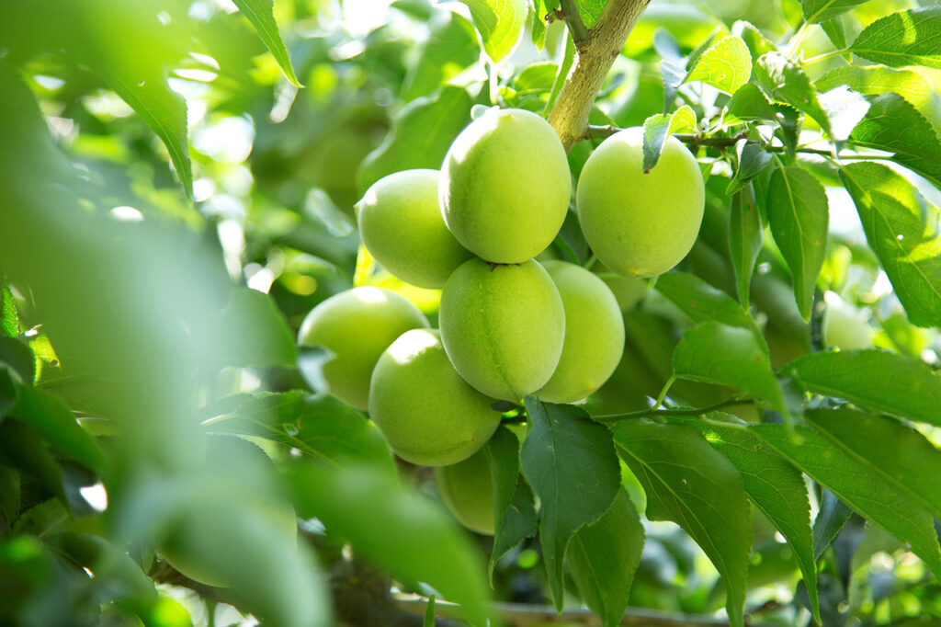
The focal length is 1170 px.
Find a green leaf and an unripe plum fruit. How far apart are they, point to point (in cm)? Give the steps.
Green leaf: pixel (566, 477), depth ≈ 33.9 cm
Unripe plum fruit: pixel (505, 187), depth ≈ 34.3 cm
Gap across the image ≈ 8.7 cm
Depth gap = 34.3 − 33.9 = 0.4 cm
Distance = √(gap across the image² + depth gap²) = √(8.7² + 0.4²) = 8.7 cm
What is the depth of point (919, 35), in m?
0.372
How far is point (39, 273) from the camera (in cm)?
23.5
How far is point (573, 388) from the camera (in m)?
0.392
